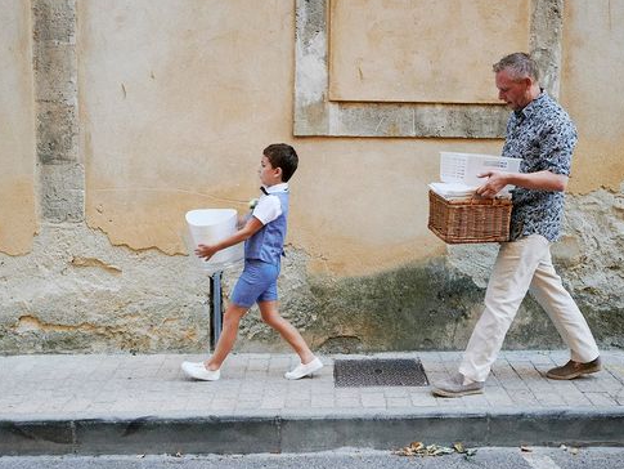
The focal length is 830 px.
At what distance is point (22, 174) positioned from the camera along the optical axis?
5.85 m

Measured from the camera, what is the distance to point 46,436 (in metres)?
4.69

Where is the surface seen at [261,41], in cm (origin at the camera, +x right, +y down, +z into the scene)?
(-35, -135, 578)

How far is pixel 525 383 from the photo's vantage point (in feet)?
17.1

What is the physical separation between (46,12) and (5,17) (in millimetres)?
290

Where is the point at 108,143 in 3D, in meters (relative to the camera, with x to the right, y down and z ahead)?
(-1.45, -0.65, 5.87)

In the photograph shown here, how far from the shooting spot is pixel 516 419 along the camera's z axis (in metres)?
4.66

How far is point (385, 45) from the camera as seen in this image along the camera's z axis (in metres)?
5.80

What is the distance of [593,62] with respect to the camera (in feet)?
19.1

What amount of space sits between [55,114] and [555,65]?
11.6 feet

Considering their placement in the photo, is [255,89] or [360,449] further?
[255,89]

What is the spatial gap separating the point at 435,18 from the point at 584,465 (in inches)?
123

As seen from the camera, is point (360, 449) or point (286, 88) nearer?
point (360, 449)

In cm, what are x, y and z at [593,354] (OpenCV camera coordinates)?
(176, 75, 519)

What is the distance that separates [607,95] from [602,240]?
1.02m

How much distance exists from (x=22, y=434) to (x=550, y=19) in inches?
172

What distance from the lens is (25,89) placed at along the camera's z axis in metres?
5.79

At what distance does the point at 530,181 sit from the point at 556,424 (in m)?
1.38

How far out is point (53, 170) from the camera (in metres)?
5.86

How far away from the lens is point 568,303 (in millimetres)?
5162
